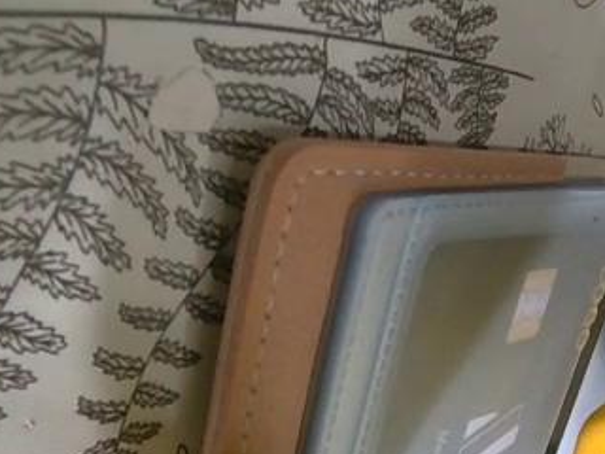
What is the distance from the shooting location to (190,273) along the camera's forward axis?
0.076m

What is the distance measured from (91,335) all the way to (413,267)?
3.8 centimetres

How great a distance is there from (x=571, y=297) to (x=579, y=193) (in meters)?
0.018

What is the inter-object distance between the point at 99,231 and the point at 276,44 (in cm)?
2.5

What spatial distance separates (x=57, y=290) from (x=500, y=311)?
0.206 ft

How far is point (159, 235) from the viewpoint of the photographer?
72 mm

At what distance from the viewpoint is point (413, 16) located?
3.40 inches

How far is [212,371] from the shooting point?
0.269 ft

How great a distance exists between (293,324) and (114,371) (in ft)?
0.065

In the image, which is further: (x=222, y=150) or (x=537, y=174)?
(x=537, y=174)

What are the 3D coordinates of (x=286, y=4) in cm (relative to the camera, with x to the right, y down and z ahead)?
(-0.2, -2.1, 7.4)

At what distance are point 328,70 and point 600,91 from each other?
0.198ft

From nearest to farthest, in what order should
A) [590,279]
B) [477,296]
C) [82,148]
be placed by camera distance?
[82,148] → [477,296] → [590,279]

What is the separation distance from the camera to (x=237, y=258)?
0.076 meters

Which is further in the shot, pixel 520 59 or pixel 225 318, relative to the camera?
pixel 520 59

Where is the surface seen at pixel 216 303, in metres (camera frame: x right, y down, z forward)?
(-0.009, 0.008, 0.079)

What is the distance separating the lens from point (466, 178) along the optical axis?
9.3 centimetres

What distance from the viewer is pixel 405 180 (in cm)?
8.4

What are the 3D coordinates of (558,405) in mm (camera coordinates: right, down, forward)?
(45, 32, 128)

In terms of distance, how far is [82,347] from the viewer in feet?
0.227

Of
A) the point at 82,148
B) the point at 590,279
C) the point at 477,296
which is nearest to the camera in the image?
the point at 82,148

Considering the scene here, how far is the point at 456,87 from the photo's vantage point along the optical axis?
3.77 inches

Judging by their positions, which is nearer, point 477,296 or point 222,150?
point 222,150
